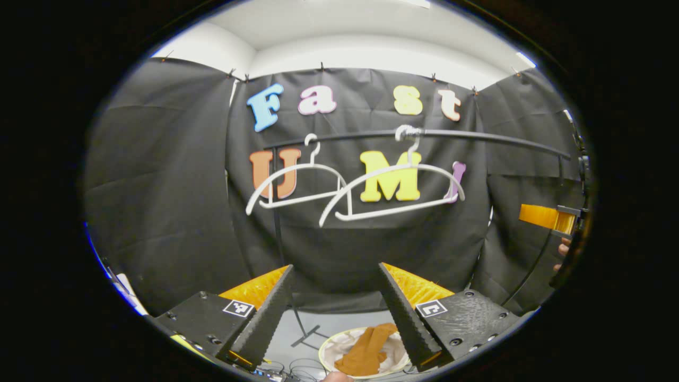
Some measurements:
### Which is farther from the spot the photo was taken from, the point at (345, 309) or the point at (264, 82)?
the point at (345, 309)

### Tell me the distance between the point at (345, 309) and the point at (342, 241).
around 0.667 metres

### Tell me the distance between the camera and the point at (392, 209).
around 0.746 metres

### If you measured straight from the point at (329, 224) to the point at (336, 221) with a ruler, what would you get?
around 0.038 metres

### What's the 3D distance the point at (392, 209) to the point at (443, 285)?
around 0.819 metres

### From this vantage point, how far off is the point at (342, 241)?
around 0.843 metres

